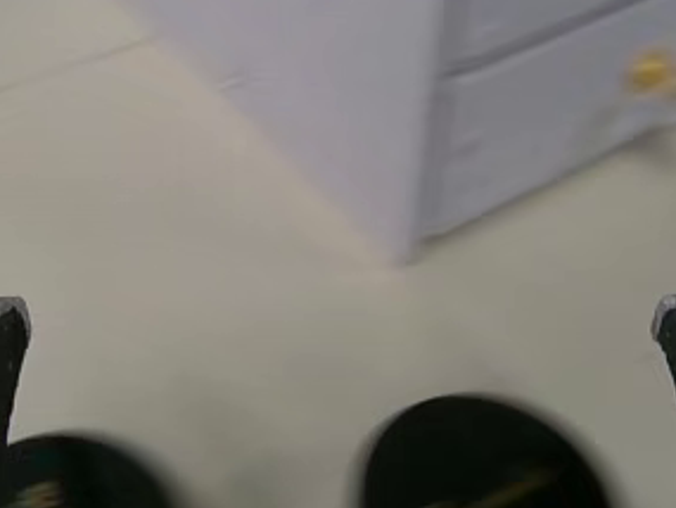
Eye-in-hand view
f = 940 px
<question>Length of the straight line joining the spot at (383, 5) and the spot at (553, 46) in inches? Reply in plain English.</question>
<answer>I'd say 1.7 in.</answer>
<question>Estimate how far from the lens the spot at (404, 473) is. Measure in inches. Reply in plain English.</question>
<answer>About 7.6 in.</answer>
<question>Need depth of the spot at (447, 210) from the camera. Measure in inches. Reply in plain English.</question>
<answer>10.2 in or so.</answer>
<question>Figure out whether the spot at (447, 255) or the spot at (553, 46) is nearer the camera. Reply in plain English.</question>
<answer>The spot at (553, 46) sits closer.</answer>
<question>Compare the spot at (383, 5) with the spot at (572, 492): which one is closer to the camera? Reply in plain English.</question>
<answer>The spot at (572, 492), it seems.</answer>
